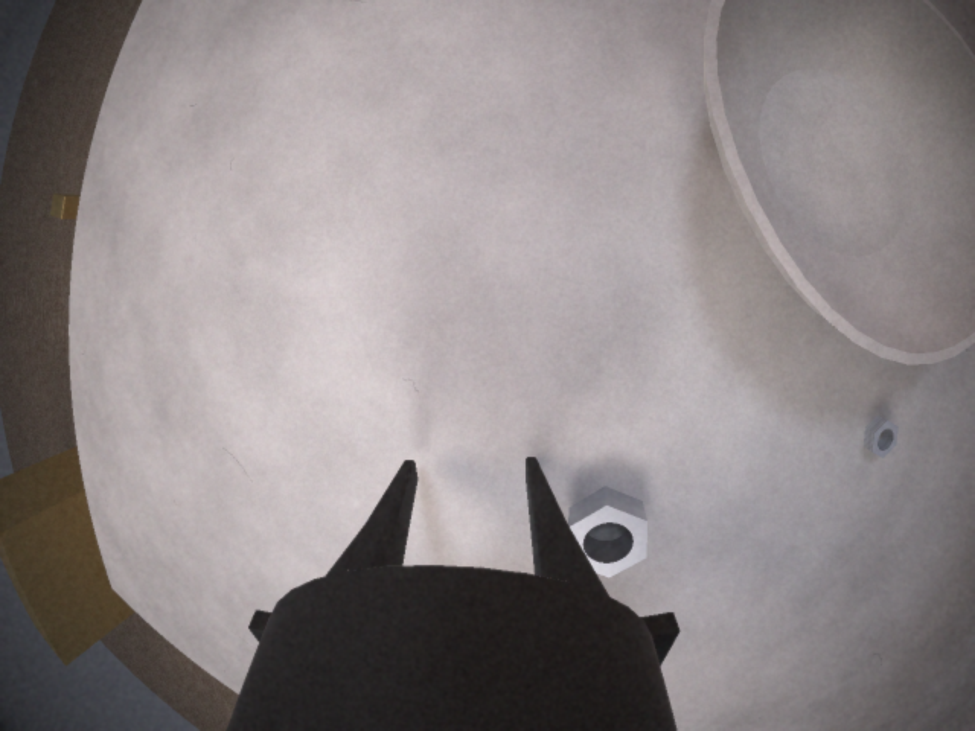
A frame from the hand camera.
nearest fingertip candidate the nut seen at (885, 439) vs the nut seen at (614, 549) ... the nut seen at (614, 549)
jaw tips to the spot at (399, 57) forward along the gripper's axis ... 4.1 cm
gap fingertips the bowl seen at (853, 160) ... 17.0 cm
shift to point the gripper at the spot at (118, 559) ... 30.9 cm to the left / 16.0 cm down
